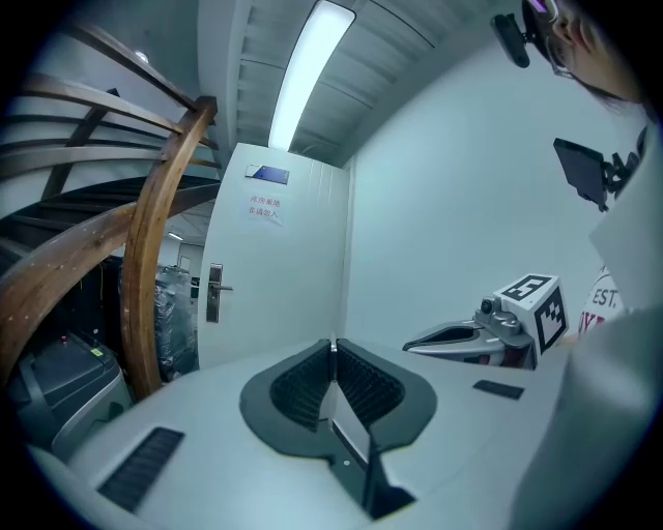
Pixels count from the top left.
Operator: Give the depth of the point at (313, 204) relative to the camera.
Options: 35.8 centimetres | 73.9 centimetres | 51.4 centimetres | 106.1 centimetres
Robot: 106.1 centimetres
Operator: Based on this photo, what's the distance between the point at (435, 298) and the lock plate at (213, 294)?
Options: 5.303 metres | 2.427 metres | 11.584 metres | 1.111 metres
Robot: 1.111 metres
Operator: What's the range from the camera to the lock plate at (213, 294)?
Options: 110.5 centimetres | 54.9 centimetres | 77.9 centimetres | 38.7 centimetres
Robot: 77.9 centimetres
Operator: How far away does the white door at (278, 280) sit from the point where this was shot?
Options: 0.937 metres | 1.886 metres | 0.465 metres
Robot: 0.937 metres
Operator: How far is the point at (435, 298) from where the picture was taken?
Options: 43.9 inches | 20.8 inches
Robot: 20.8 inches
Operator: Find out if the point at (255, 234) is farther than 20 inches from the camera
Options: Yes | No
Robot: Yes
